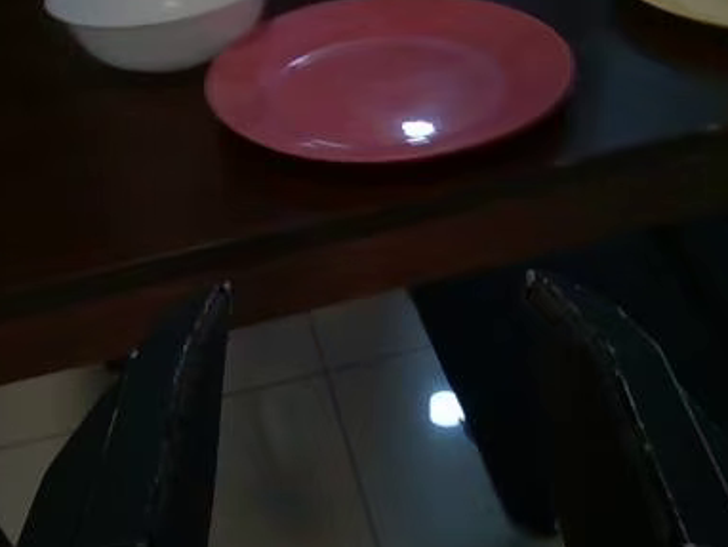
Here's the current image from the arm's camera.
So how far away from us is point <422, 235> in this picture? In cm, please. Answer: 35.7 centimeters.
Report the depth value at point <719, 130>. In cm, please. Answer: I'd estimate 37.3 centimeters.
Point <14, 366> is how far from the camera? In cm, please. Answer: I'd say 34.7 centimeters.
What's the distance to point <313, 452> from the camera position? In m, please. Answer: Estimated at 1.032 meters.
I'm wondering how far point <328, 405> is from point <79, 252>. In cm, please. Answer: It's about 77.7 centimeters.
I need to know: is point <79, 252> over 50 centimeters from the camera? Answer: no
